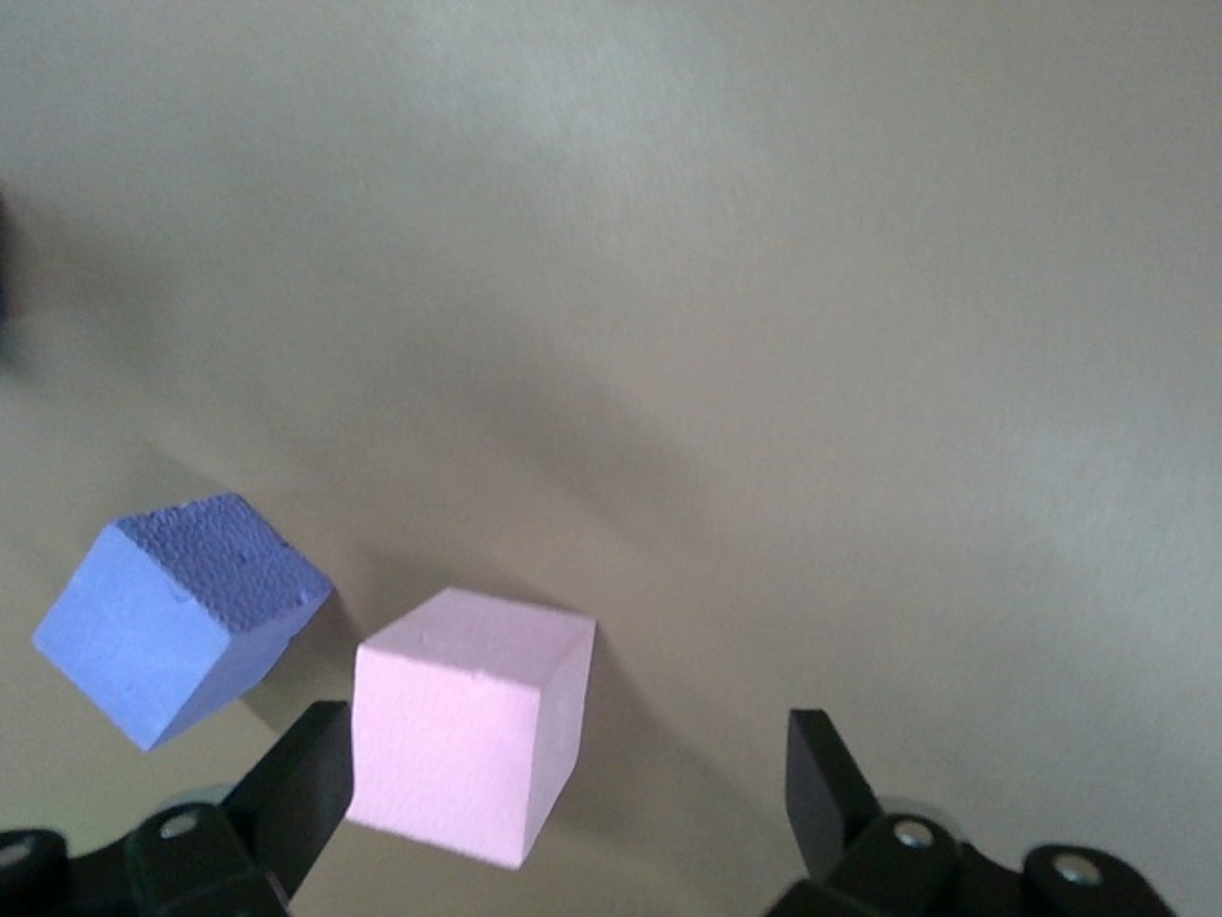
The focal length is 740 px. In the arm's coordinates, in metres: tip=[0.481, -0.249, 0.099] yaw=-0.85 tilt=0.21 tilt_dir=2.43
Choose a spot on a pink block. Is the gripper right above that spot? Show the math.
Pink block: at (468, 705)
Going straight down, the gripper lands at: (648, 604)
Error right in the image ≈ -0.043 m
Error up in the image ≈ -0.014 m
Image right, in the arm's axes = (cos(yaw), sin(yaw)) = (cos(-0.85), sin(-0.85)) = (0.660, -0.751)
Image up, in the arm's axes = (-sin(yaw), cos(yaw)) = (0.751, 0.660)
Move = error right · image right + error up · image up = -0.043 · (0.660, -0.751) + (-0.014) · (0.751, 0.660) = (-0.039, 0.023) m
Goal = tip + move = (0.481, -0.249) + (-0.039, 0.023) = (0.442, -0.226) m
Length of the move = √((-0.039)² + 0.023²) = 0.045 m
Lined up (within 0.02 m)? 0.045 ≥ 0.02, so no
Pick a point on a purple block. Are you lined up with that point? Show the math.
Purple block: at (188, 597)
Going straight down, the gripper lands at: (648, 604)
Error right in the image ≈ -0.145 m
Error up in the image ≈ 0.011 m
Image right, in the arm's axes = (cos(yaw), sin(yaw)) = (cos(-0.85), sin(-0.85)) = (0.660, -0.751)
Image up, in the arm's axes = (-sin(yaw), cos(yaw)) = (0.751, 0.660)
Move = error right · image right + error up · image up = -0.145 · (0.660, -0.751) + 0.011 · (0.751, 0.660) = (-0.087, 0.116) m
Goal = tip + move = (0.481, -0.249) + (-0.087, 0.116) = (0.394, -0.133) m
Length of the move = √((-0.087)² + 0.116²) = 0.145 m
Lined up (within 0.02 m)? 0.145 ≥ 0.02, so no
